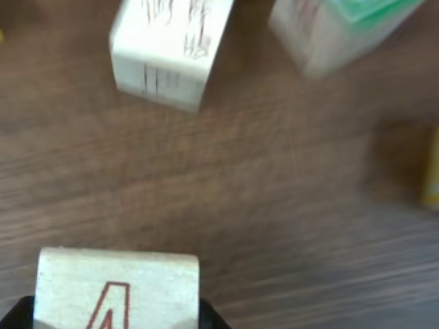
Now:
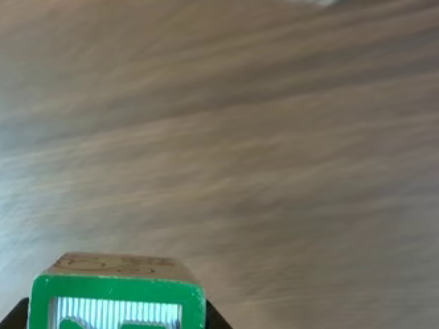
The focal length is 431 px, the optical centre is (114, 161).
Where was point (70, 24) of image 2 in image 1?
[199, 238]
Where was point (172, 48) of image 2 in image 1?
[333, 276]
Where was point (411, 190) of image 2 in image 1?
out of view
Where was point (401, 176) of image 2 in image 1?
out of view
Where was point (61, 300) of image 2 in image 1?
moved
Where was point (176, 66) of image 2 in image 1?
[341, 300]
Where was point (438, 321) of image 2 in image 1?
out of view
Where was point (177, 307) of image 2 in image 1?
moved
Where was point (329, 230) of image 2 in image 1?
out of view
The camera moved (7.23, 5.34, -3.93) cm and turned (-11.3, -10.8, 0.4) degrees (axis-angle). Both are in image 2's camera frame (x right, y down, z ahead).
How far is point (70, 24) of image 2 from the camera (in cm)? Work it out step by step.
In image 1: (199, 238)
Lens distortion: small
Corrected for the turn = (199, 238) rotated by (11.3, 10.8, -0.4) degrees = (286, 153)
Disparity in x = 286 - 70 = 216 px
Pixels from centre = 286 - 114 = 172 px
Depth = (focal length * move right - pixels from centre * move ahead) / disparity = (431 * 7.23 - 172 * (-3.93)) / 216 = (3116.13 - (-675.96)) / 216 = 3792.09 / 216 = 17.6 cm
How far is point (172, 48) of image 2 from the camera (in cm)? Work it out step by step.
In image 1: (333, 276)
Lens distortion: small
Corrected for the turn = (333, 276) rotated by (11.3, 10.8, -0.4) degrees = (438, 195)
Disparity in x = 438 - 172 = 266 px
Pixels from centre = 438 - 114 = 324 px
Depth = (focal length * move right - pixels from centre * move ahead) / disparity = (431 * 7.23 - 324 * (-3.93)) / 266 = (3116.13 - (-1273.32)) / 266 = 4389.45 / 266 = 16.5 cm
